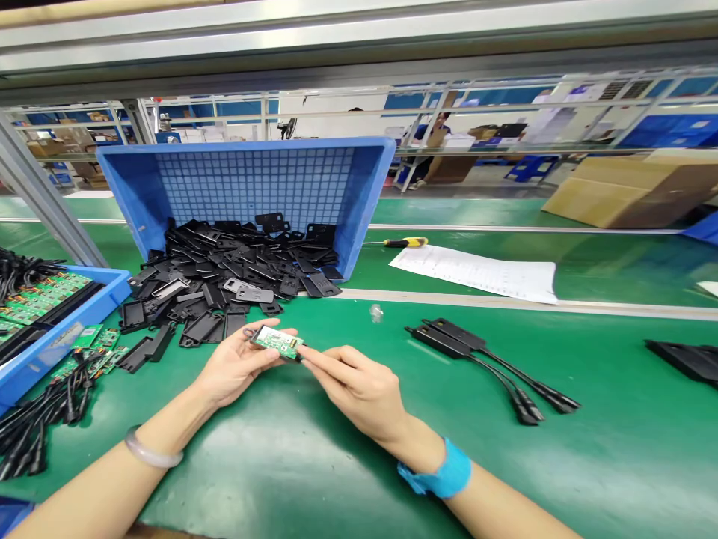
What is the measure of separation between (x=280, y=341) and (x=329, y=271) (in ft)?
1.012

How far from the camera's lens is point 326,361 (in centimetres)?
25.8

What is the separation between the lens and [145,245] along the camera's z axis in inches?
15.46

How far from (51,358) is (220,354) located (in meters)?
0.279

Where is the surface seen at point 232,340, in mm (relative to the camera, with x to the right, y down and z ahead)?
(-150, 123, 269)

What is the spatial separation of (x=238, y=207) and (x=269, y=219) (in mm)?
88

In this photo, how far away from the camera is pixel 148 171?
0.381 meters

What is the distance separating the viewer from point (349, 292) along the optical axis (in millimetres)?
543

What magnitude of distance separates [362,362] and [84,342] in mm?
407

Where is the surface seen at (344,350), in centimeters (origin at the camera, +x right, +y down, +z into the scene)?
(-1.5, 11.6, 27.5)

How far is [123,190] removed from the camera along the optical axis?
12.16 inches

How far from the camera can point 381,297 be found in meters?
0.549

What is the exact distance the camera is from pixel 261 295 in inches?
16.78

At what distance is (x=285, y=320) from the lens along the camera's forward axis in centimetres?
42.8

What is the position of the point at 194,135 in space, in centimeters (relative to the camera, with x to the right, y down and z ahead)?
(-193.8, -229.0, 247.0)

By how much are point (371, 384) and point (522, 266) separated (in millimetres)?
692

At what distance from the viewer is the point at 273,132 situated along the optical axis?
3189mm
